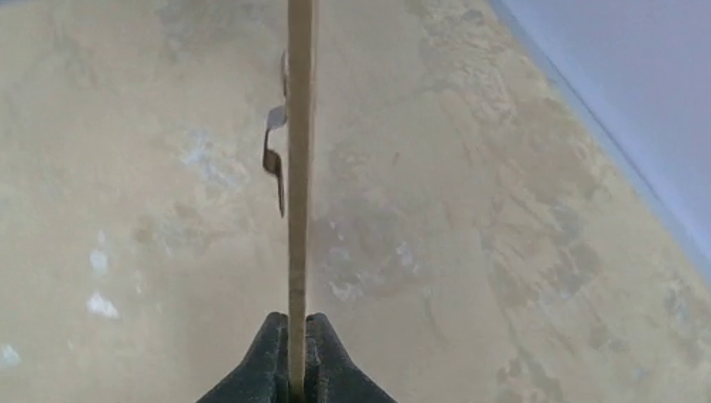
Q: Distance from camera to the spot at pixel (x=708, y=324): does it exceed 30 cm?
A: yes
Q: From this vantage point, how far off is the spot at pixel (x=549, y=290), in cm? Just the number.
A: 49
Q: distance from camera to the spot at pixel (x=579, y=351), in cm? Just the number.
A: 47
Q: Is the spot at pixel (x=36, y=90) less than 100 cm away from where the picture was taken?
A: yes
Q: Check: the spot at pixel (x=436, y=95) nearer than 89 cm to camera?
A: yes
Q: Judging from the image, how far is the spot at pixel (x=708, y=324) from the spot at pixel (x=436, y=95), in cm? Just the number.
A: 29
